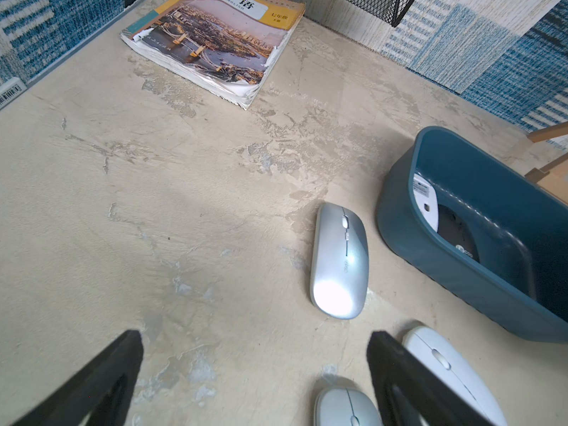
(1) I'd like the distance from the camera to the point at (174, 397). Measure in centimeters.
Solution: 16.3 centimeters
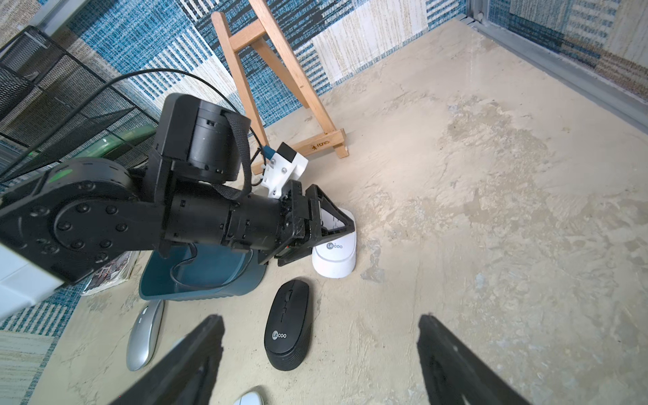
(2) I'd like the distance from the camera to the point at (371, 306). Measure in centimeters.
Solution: 27.7 centimeters
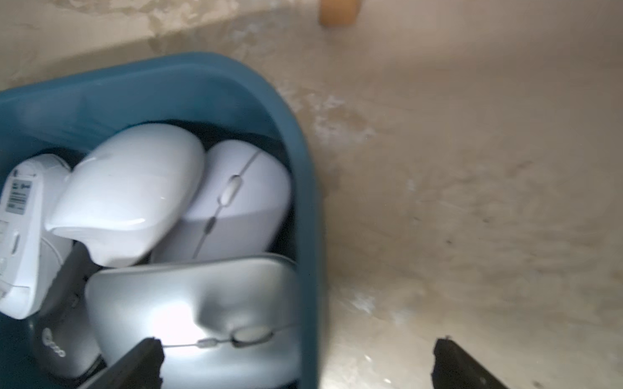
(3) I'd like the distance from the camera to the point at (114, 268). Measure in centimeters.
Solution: 12.9 centimeters
